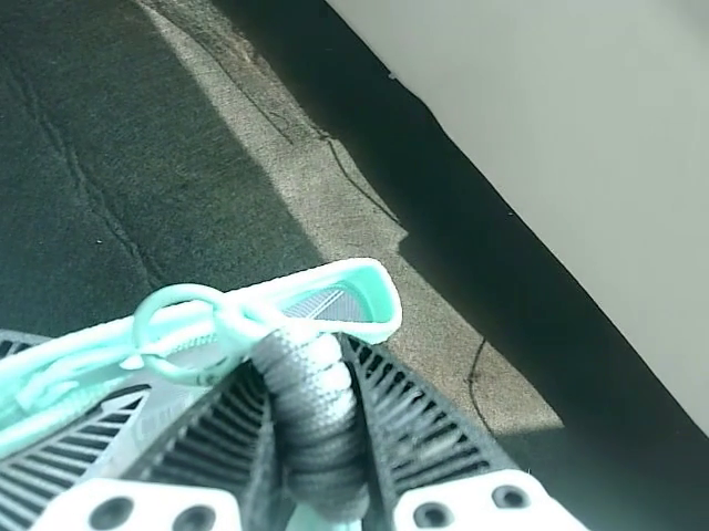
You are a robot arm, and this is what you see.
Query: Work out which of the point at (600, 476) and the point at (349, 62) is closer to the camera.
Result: The point at (600, 476)
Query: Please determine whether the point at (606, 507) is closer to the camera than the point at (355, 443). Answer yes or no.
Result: No
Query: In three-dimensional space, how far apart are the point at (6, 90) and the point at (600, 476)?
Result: 53.4 centimeters
